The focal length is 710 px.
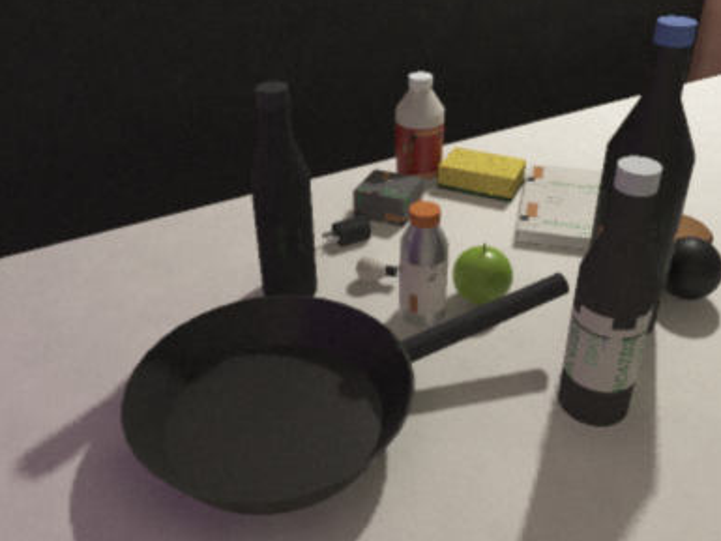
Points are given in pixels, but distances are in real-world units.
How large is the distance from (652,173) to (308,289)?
0.38m

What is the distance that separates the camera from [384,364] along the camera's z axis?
64.1 cm

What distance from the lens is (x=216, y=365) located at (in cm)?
67.4

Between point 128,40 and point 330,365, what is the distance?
0.59 m

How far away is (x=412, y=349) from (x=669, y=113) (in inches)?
11.67

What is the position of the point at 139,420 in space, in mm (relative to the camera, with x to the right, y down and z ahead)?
(-179, 121, 584)

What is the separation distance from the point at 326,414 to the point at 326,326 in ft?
0.32

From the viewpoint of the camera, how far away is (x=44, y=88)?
3.143 feet

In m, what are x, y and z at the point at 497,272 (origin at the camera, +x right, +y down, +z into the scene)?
(0.138, 0.002, 0.713)

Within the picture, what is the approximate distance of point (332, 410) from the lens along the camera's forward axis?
0.62 meters

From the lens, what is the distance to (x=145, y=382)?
0.61 meters

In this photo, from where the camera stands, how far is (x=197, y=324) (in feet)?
2.19

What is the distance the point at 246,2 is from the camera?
102.8 centimetres

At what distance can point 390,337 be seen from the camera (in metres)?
0.64

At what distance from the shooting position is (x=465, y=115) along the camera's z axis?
52.42 inches

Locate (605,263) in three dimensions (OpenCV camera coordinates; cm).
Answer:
(18.4, -0.6, 52.9)

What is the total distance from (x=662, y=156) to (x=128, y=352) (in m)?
0.52

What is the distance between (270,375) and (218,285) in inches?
6.61
